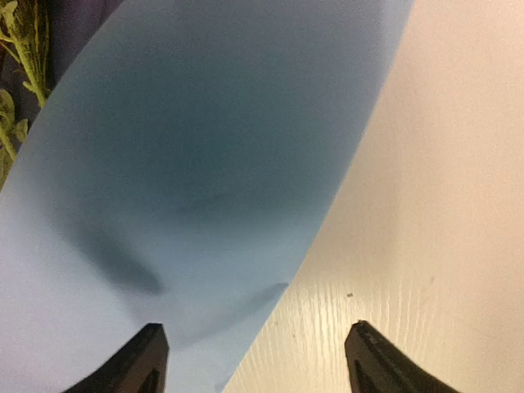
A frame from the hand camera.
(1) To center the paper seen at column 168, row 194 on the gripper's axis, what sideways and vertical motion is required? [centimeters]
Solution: Move 4.9 centimeters left and 2.4 centimeters up.
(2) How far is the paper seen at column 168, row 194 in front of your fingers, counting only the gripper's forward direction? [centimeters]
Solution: 7.0 centimeters in the pointing direction.
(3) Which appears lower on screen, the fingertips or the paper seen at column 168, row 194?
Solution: In the camera image, the fingertips appear lower than the paper seen at column 168, row 194.
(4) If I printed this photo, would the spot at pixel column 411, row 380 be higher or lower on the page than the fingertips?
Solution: The spot at pixel column 411, row 380 is lower in the photo.
